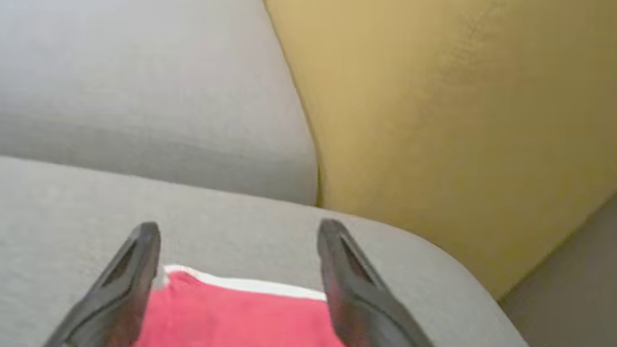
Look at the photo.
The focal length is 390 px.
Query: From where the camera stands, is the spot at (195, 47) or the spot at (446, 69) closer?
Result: the spot at (446, 69)
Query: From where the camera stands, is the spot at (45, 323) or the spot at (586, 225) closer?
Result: the spot at (45, 323)
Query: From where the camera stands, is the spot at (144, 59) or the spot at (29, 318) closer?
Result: the spot at (29, 318)
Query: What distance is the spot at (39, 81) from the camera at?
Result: 38.6 centimeters
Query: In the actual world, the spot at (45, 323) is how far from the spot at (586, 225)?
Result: 59.3 centimeters
